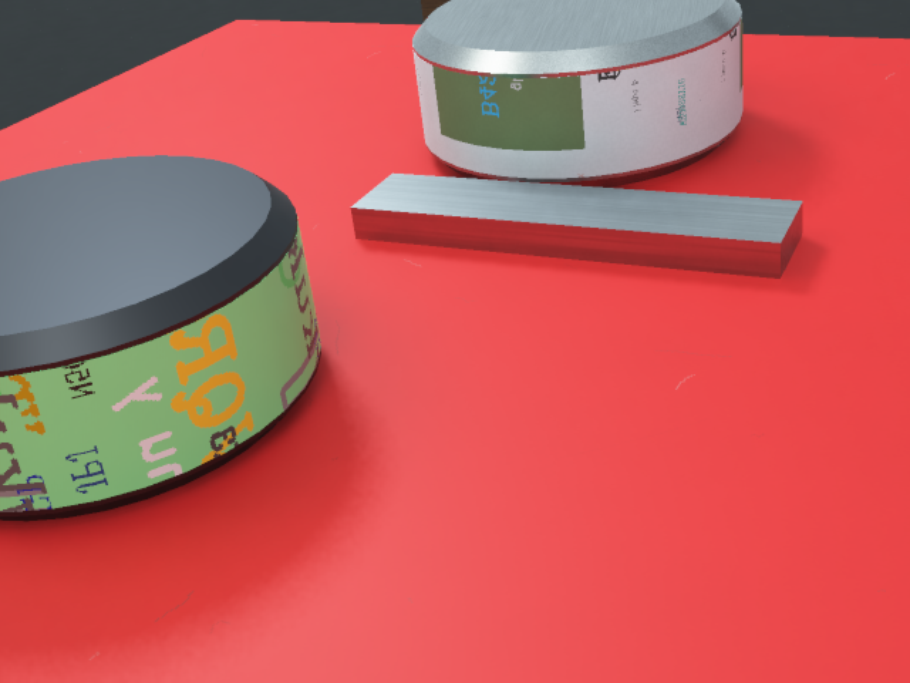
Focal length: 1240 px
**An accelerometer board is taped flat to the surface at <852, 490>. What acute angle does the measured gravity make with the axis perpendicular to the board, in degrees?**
0

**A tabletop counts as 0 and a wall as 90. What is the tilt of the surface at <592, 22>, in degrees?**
0

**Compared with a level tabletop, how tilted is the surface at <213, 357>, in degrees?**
90

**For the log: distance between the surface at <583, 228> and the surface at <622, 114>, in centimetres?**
4.0

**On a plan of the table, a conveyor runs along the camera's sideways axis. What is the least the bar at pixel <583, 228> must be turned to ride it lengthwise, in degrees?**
25

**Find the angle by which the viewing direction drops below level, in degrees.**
29

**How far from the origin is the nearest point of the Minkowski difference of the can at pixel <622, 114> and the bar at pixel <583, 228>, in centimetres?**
0.9

